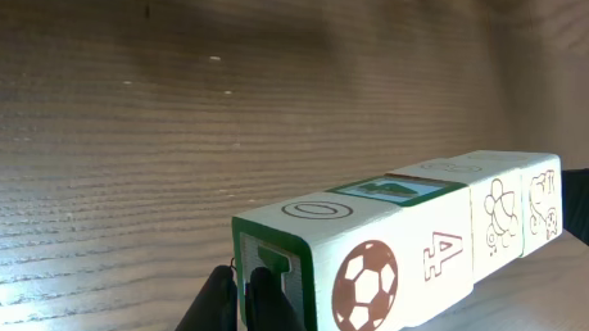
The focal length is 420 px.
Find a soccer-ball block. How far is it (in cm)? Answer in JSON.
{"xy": [368, 281], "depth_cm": 9.0}
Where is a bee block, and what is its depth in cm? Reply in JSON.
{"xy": [497, 217], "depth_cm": 12.0}
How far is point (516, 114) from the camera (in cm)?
39.3
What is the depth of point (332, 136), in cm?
25.1
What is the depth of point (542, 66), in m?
0.41
